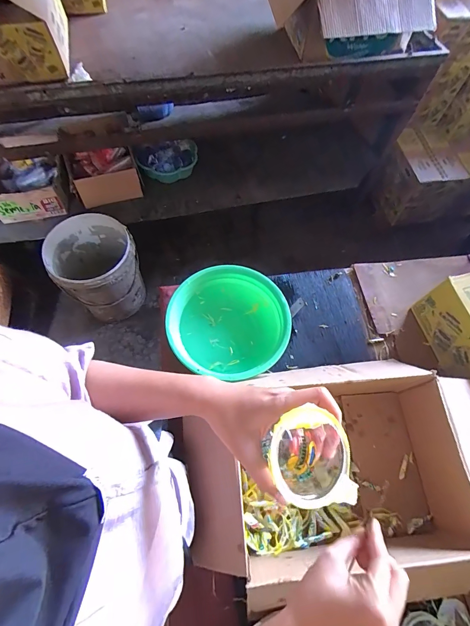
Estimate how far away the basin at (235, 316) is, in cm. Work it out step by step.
Endpoints: (164, 323), (292, 323)
Physical size: about 25.7 cm
Size in pixels = 292 - 164 = 128 px
Focal length: about 310 px
Distance = focal length * physical size / size in pixels = 310 * 25.7 / 128 = 62.2 cm
